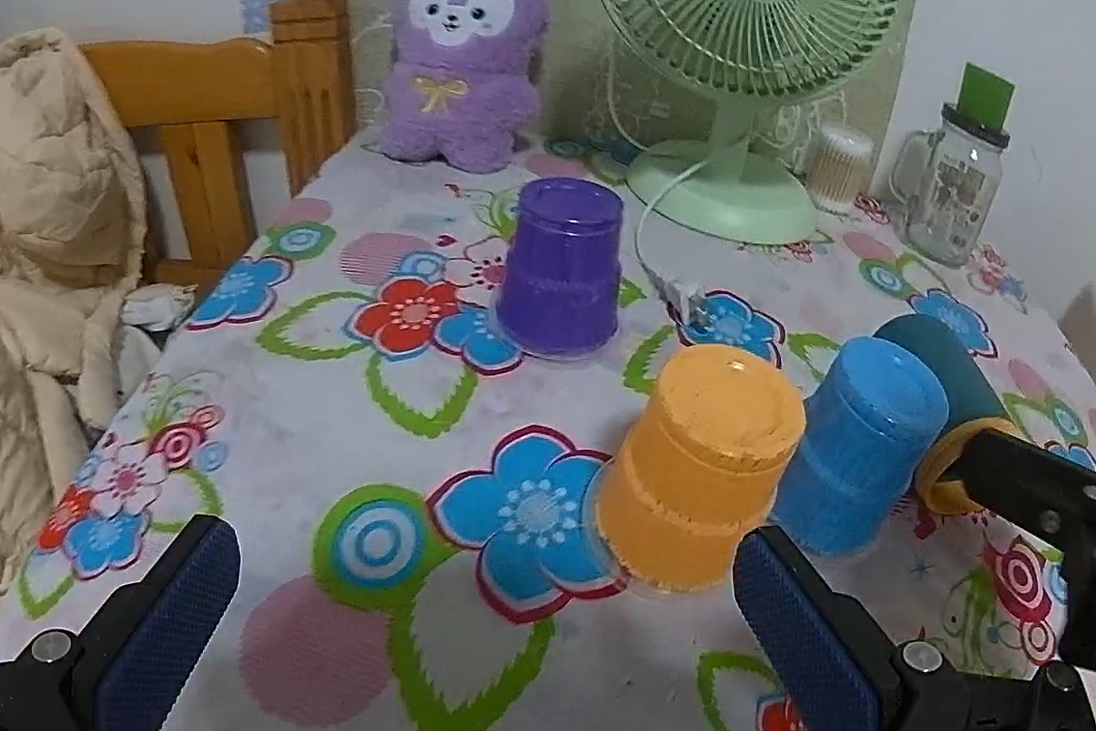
If a crop box centered on the purple plush toy were slid until it was centered on the blue cup at column 881, row 406, would it slide left or right?
right
If the blue cup at column 881, row 406 were in the middle of the frame, which direction, left or right, would the camera turn to put the purple plush toy there instead?
left
Moving straight at a fixed speed, which of the blue cup at column 881, row 406 or the purple plush toy would take the camera fewer seconds to touch?
the blue cup
Suppose you set the purple plush toy and the purple cup at column 560, row 288 one over the other. Which one could be fully concealed beneath the other, the purple cup at column 560, row 288 or the purple plush toy?
the purple cup
If both sat the same distance from one lamp, which of the purple cup at column 560, row 288 or the purple plush toy would cast the larger shadow?
the purple plush toy
